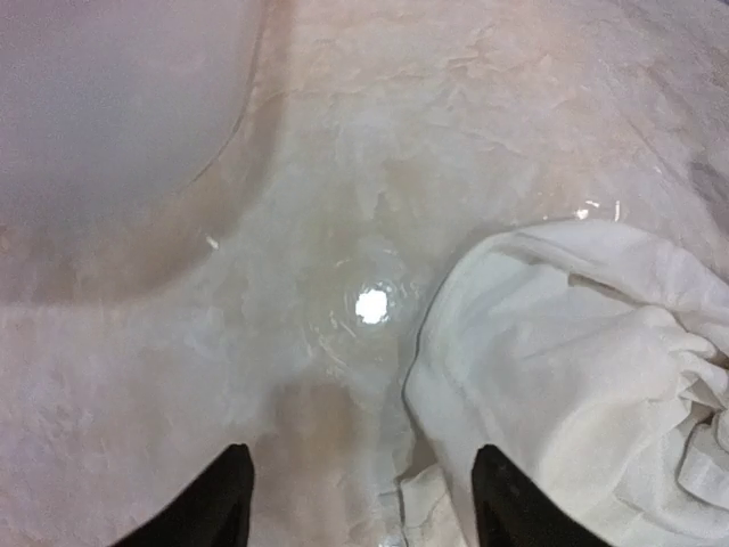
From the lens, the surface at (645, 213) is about 7.5 in away.
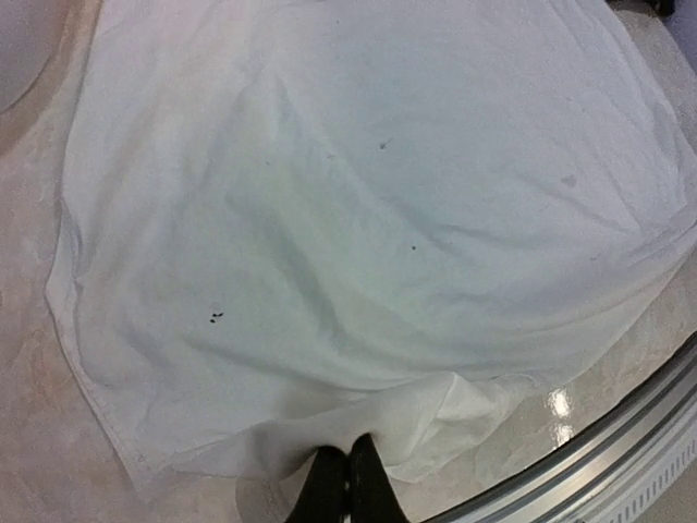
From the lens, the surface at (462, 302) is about 9.3 in away.
